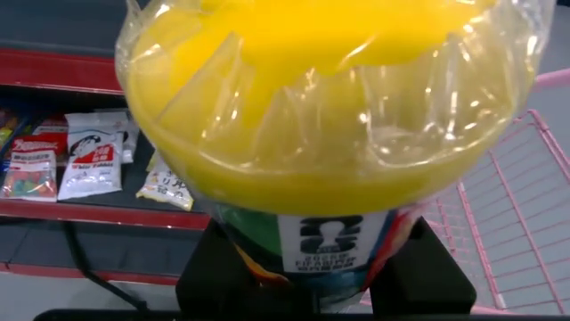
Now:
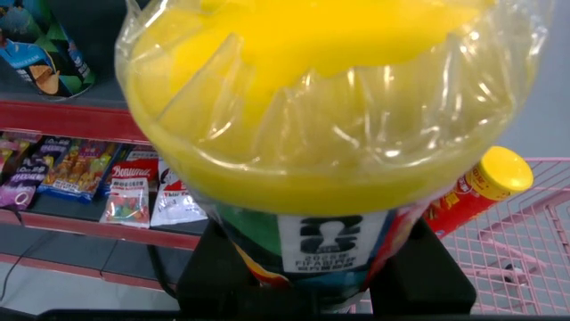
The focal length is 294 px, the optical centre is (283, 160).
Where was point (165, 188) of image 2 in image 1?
[74, 161]
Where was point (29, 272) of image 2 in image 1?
out of view
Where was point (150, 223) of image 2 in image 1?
[58, 196]
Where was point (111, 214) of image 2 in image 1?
[10, 189]
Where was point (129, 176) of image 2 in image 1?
[33, 149]
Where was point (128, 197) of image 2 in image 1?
[32, 171]
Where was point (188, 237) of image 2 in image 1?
[103, 209]
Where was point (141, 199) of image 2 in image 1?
[46, 172]
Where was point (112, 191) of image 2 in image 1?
[12, 165]
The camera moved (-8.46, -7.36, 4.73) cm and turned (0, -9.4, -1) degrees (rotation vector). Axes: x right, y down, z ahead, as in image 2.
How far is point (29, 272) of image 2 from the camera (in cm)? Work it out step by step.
In image 1: out of view, so can't triangulate
Depth by eye ≈ 111.1 cm
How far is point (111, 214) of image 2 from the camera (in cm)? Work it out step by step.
In image 1: (10, 189)
Lens distortion: small
Corrected for the turn = (10, 189) rotated by (0, 9.4, 1) degrees = (88, 182)
Disparity in y = 182 - 214 = -32 px
Pixels from centre = 182 - 160 = 22 px
Depth = (focal length × move down - pixels from centre × move ahead) / disparity = (294 × (-7.36) - 22 × 4.73) / (-32) = (-2163.84 - 104.06) / (-32) = -2267.9 / (-32) = 70.9 cm
